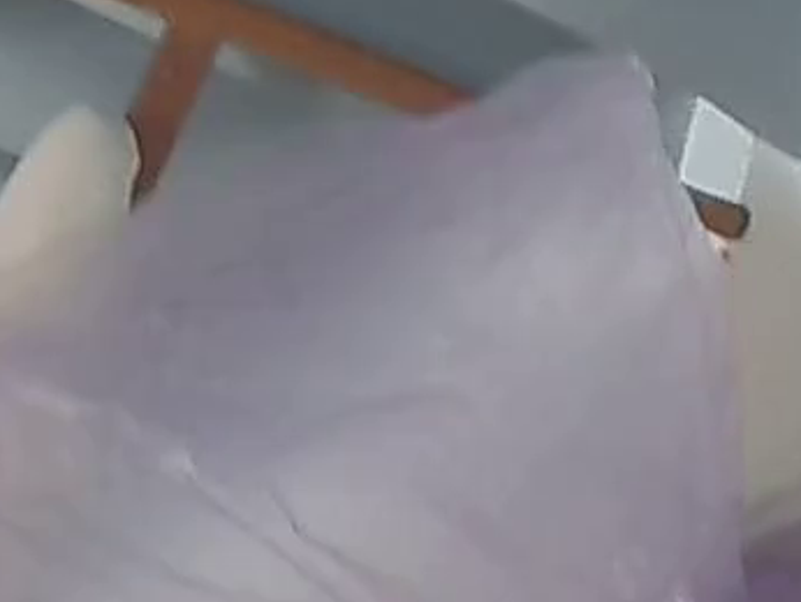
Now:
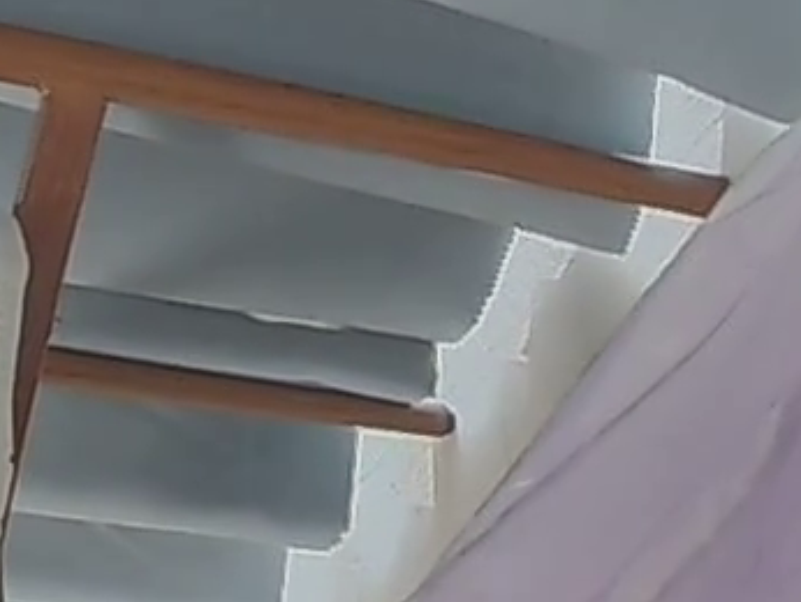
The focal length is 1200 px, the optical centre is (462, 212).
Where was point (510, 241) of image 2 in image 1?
[544, 226]
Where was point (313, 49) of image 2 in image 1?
[401, 26]
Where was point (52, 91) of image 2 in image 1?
[174, 23]
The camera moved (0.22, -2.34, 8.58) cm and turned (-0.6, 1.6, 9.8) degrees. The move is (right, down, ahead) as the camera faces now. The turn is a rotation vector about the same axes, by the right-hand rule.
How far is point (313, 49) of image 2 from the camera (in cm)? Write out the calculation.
In image 1: (401, 26)
Lens distortion: small
Corrected for the turn = (401, 26) rotated by (0.6, -1.6, -9.8) degrees = (335, 29)
Shift in x = 335 - 313 = 22 px
Pixels from centre = 335 - 462 = -127 px
Depth = (focal length * move right - pixels from centre * move ahead) / shift = (1200 * 0.22 - (-127) * 8.58) / 22 = (264 - (-1089.66)) / 22 = 1353.66 / 22 = 61.5 cm
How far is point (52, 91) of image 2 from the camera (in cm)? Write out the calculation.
In image 1: (174, 23)
Lens distortion: too large to triangulate
Depth by eye ~ 53.0 cm
